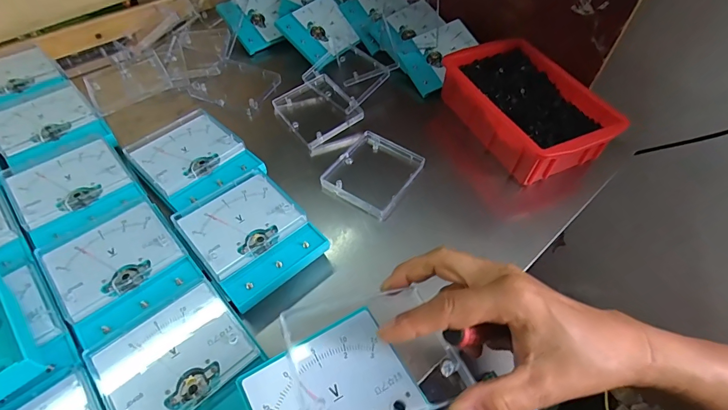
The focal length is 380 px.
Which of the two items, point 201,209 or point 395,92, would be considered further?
point 395,92

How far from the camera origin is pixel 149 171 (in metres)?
0.39

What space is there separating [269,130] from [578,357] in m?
0.41

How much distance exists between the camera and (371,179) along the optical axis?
0.44 meters

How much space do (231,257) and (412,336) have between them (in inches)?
7.45

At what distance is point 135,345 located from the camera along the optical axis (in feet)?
0.94

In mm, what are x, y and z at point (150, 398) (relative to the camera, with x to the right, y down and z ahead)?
(-150, 136, 266)

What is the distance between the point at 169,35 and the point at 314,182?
0.33 metres

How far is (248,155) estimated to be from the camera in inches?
16.27

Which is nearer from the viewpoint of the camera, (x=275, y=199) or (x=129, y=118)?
(x=275, y=199)

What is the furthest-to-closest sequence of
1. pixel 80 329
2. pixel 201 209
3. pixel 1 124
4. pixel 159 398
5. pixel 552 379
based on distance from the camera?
pixel 1 124
pixel 201 209
pixel 80 329
pixel 159 398
pixel 552 379

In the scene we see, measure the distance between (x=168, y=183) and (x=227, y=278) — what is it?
0.13 meters

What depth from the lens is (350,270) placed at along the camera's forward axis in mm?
362

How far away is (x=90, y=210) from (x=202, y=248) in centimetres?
12.7

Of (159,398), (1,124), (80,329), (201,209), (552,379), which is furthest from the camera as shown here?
(1,124)

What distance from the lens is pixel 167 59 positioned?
21.38 inches

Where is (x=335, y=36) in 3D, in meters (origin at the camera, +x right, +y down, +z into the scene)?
(-0.043, -0.255, 0.574)

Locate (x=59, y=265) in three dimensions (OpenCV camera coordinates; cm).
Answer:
(-26.1, 5.2, 32.3)

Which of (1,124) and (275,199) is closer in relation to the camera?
(275,199)

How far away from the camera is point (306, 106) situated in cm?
51.7

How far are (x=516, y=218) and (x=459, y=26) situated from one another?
29.8 centimetres

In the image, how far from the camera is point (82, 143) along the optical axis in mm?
411

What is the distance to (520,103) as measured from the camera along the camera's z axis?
0.48 metres
